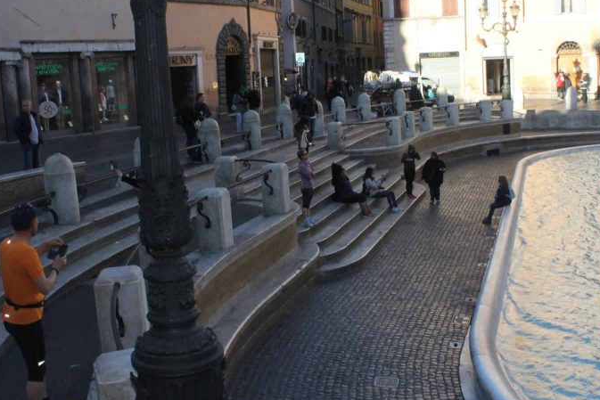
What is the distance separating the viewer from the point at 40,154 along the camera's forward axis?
1928 centimetres

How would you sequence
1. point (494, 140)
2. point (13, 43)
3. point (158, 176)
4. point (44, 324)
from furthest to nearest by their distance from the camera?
point (494, 140) → point (13, 43) → point (44, 324) → point (158, 176)

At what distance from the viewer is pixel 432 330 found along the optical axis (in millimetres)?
11091

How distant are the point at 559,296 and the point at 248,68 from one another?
23.1 metres

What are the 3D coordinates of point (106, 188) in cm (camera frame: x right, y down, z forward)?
(-330, -20, 1432)

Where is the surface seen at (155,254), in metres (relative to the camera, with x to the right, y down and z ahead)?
(-0.81, 0.31, 4.74)

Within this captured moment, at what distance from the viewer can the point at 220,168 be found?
46.4ft

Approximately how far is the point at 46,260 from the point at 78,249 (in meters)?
0.94

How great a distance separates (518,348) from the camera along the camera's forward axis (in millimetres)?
10293

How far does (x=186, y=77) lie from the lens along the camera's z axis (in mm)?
30328

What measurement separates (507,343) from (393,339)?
1435 mm

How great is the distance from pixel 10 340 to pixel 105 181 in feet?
22.2

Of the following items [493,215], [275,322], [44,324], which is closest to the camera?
[44,324]

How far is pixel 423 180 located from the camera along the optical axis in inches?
944

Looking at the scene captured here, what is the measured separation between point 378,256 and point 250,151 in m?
5.16

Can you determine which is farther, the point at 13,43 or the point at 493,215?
the point at 13,43

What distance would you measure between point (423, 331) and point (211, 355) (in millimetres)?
6621

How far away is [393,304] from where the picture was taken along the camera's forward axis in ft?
40.2

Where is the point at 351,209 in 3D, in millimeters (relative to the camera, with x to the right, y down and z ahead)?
(1064, 200, 17124)

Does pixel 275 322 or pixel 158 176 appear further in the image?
pixel 275 322

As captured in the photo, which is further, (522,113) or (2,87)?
(522,113)

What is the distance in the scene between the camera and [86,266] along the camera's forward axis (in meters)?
10.5

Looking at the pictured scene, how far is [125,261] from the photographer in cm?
1098
